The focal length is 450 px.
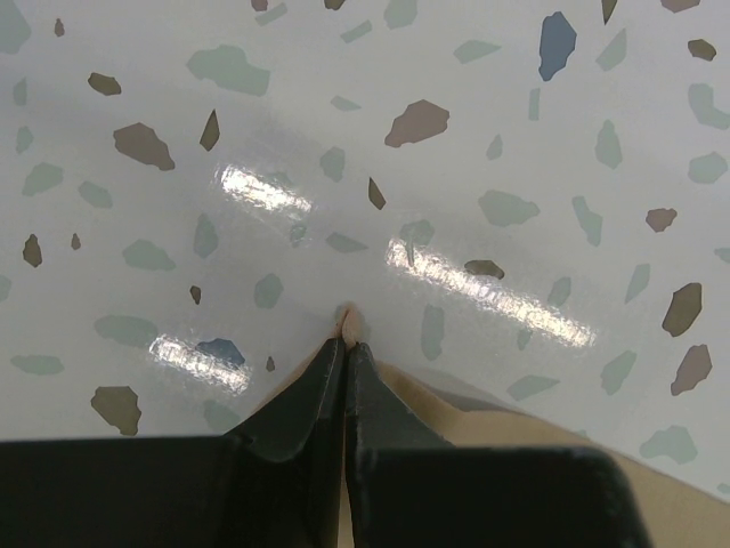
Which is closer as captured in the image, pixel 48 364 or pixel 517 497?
pixel 517 497

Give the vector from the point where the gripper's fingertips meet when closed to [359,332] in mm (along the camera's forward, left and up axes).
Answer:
(5, -4, 6)

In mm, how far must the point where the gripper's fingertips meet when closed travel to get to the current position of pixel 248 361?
35

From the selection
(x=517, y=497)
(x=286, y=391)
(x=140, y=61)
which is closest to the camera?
(x=517, y=497)

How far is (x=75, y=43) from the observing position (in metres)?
0.139

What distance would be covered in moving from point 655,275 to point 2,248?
0.731ft

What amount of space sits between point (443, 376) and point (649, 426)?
0.080 m

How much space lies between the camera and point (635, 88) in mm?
150

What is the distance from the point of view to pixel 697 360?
16.1 centimetres

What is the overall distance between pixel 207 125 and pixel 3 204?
7.1 cm

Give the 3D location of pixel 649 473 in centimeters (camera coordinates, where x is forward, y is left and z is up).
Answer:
(16.3, -10.3, -7.3)

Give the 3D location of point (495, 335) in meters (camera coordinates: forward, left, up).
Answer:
(0.156, -0.043, -0.020)

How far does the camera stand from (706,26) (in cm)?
14.9

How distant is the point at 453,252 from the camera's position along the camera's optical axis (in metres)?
0.152

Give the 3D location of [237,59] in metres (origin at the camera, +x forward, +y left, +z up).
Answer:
(0.143, 0.043, 0.070)

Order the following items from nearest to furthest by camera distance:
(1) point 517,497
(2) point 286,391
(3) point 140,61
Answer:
(1) point 517,497 → (2) point 286,391 → (3) point 140,61

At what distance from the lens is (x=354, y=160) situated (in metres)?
0.148

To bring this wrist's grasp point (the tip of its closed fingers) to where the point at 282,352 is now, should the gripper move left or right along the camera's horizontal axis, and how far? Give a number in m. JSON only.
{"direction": "left", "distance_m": 0.023}

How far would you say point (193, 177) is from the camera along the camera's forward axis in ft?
0.477

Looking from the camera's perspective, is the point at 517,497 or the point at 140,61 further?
the point at 140,61

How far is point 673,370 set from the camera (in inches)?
6.33

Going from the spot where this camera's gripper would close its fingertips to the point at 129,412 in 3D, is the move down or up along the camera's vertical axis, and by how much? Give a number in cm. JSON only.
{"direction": "down", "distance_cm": 2.2}

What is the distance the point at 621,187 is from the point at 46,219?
194 mm

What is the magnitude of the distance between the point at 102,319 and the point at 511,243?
0.464ft

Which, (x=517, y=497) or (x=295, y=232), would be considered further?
(x=295, y=232)

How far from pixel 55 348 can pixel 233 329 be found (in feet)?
0.198

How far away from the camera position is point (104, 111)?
0.465 ft
